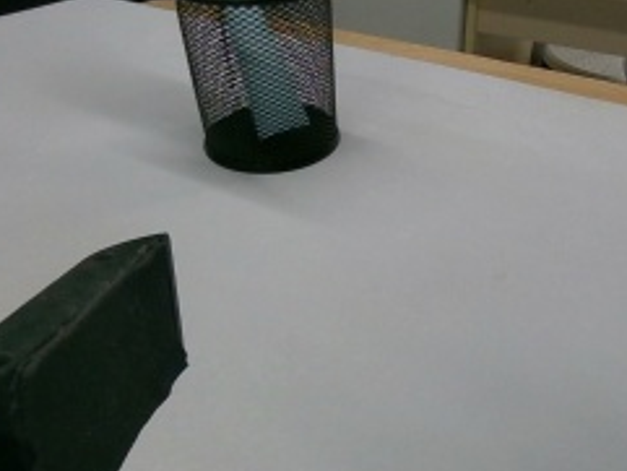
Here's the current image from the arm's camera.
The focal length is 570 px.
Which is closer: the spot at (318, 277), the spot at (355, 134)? spot at (318, 277)
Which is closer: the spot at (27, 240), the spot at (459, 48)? spot at (27, 240)
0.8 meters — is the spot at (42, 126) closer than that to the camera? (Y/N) Y.
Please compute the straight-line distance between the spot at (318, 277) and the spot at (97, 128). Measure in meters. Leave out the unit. 0.217
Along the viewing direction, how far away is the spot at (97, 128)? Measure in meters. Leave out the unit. 0.390
